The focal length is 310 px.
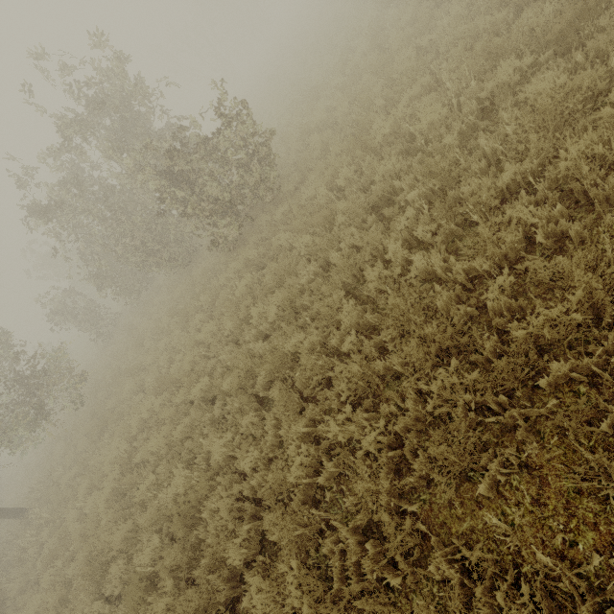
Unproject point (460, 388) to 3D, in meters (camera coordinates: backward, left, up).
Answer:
(-3.24, -1.61, -0.85)

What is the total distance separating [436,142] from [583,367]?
14.2 ft

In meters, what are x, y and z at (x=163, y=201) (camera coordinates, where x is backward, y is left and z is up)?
(-9.31, 4.35, 3.19)

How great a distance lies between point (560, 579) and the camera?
2.39 meters

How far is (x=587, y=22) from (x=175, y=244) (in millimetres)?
13185

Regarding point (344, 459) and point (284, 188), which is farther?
point (284, 188)

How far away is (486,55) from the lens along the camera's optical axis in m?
5.37

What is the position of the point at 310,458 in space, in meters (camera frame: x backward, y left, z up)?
(-4.09, -0.04, -2.01)

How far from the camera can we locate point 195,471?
6.06m

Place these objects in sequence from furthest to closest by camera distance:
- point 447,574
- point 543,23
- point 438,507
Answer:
point 543,23 > point 438,507 > point 447,574

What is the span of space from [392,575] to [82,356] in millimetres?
27777

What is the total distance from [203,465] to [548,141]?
7684mm

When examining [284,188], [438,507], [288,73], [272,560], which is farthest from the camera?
[288,73]

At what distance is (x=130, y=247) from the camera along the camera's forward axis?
13.2 metres

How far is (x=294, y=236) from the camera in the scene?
7.99 metres

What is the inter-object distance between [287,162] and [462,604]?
12.3 meters

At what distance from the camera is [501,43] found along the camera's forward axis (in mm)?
5191

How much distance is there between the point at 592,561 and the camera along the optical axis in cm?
223

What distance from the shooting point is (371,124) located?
7641 millimetres

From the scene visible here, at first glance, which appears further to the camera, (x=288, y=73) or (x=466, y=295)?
(x=288, y=73)

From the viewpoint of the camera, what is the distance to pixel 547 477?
2.71 m

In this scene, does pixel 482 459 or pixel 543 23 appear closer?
pixel 482 459

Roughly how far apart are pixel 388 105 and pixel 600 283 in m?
7.45
